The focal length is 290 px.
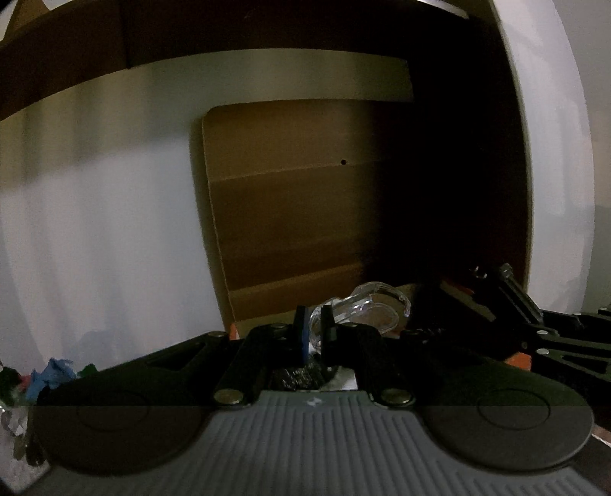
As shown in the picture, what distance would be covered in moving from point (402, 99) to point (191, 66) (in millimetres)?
306

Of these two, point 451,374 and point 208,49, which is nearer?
point 451,374

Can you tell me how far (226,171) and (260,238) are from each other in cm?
9.2

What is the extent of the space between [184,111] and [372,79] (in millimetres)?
266

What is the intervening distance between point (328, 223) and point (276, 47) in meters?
0.25

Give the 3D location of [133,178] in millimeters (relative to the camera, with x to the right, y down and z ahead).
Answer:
(-226, -88, 297)

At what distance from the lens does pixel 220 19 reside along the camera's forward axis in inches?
7.97

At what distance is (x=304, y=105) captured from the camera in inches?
12.91

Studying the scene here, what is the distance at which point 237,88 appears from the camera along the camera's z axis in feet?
1.02

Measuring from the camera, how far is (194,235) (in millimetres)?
336

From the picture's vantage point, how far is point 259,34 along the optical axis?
25.3cm

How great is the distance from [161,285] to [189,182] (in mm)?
139

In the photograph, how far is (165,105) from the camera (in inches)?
11.36

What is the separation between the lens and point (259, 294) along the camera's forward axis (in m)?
0.36

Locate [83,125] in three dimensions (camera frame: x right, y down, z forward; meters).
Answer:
(-0.302, -0.162, 0.254)

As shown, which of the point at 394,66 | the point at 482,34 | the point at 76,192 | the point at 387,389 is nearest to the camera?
the point at 387,389

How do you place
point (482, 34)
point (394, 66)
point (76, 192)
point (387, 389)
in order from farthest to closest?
point (394, 66) → point (76, 192) → point (482, 34) → point (387, 389)

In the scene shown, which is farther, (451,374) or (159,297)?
(159,297)

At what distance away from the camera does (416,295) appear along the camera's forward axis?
37.1cm

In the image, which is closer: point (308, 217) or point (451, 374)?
point (451, 374)

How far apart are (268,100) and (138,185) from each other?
0.644 ft

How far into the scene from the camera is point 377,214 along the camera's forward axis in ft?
1.27

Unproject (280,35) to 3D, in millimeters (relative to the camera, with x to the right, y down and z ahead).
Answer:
(-40, -251, 265)
